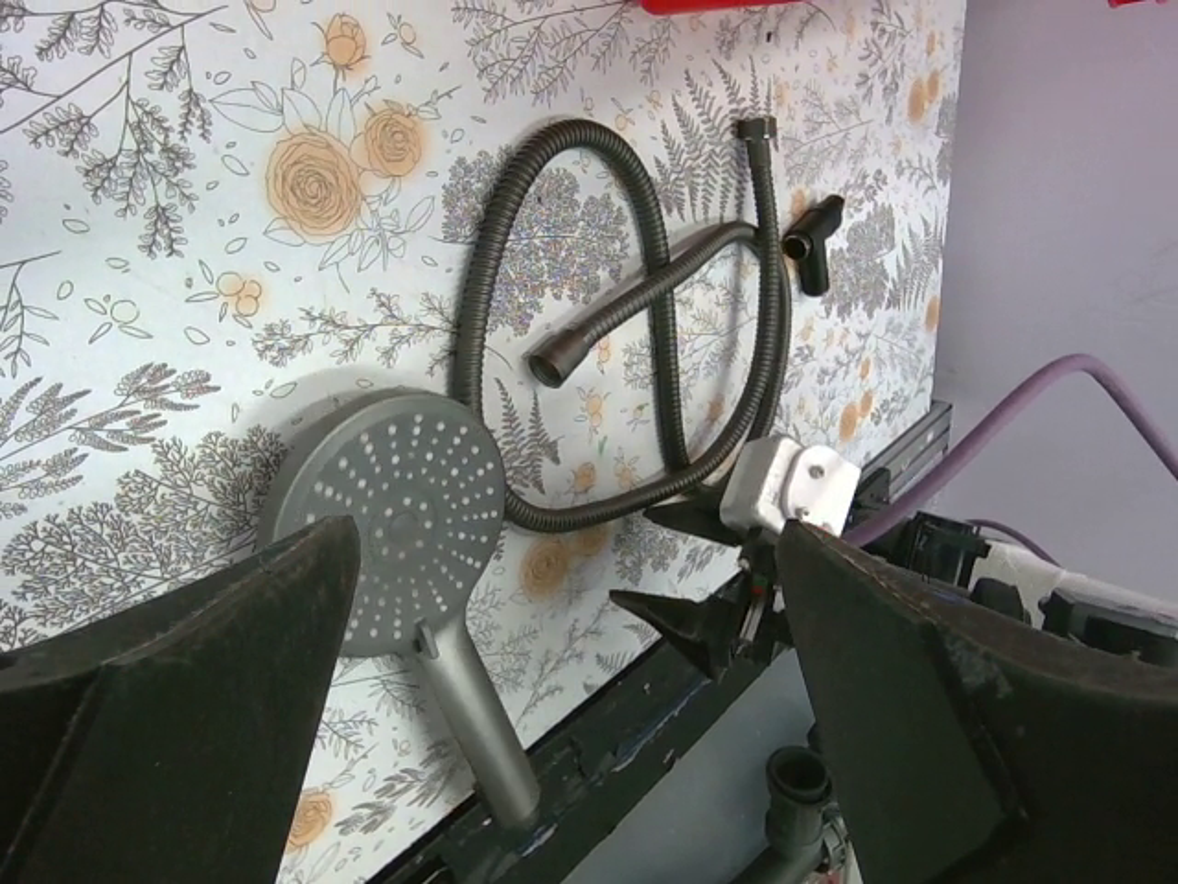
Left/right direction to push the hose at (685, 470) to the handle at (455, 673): left.
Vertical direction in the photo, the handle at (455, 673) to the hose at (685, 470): up.
